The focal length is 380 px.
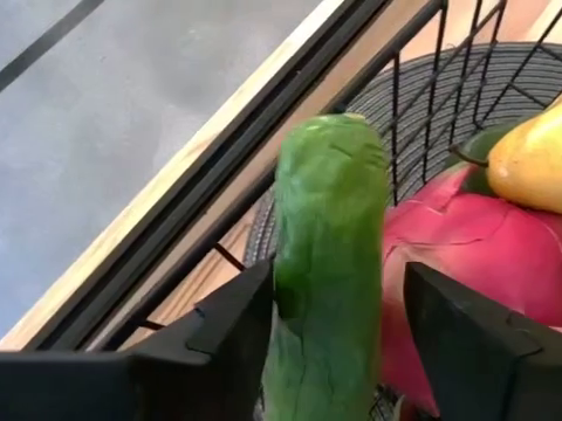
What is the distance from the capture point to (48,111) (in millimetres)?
1510

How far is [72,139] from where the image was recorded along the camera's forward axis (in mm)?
1453

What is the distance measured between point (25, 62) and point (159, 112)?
649mm

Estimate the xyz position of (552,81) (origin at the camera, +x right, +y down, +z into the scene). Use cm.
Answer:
(18.8, -9.0, 24.7)

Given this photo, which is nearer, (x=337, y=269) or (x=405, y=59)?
(x=337, y=269)

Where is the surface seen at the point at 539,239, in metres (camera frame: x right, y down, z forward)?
(0.103, 0.011, 0.143)

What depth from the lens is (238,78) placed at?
145.3cm

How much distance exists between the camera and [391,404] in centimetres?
19.2

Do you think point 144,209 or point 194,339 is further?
point 144,209

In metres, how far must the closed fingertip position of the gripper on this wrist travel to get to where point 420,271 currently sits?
0.022

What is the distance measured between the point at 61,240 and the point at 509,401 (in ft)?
4.854

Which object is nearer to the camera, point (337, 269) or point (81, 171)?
point (337, 269)

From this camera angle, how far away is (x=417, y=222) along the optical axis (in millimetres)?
151

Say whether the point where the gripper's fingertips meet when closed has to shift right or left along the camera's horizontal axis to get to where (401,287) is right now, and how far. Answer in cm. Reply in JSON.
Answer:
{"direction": "right", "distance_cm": 2.6}

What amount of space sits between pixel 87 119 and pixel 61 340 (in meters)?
1.446

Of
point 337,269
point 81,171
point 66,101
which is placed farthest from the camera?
point 66,101

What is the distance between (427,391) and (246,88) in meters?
0.222

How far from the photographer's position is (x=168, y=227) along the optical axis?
0.238 meters

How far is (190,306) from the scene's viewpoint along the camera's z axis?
23.4 centimetres

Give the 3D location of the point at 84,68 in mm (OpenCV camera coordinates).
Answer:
(-772, -563, 1560)

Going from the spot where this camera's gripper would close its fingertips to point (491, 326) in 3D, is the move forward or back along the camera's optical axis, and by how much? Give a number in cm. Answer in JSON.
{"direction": "back", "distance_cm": 4.3}

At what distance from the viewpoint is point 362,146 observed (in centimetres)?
9.7

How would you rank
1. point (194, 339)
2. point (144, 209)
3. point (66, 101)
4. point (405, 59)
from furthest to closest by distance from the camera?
point (66, 101) > point (405, 59) > point (144, 209) > point (194, 339)

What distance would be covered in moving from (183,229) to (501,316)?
204mm

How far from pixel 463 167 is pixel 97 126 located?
59.91 inches

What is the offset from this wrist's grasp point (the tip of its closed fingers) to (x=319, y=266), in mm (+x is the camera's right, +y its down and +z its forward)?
(-9, -6, -13)

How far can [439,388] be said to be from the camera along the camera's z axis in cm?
8.3
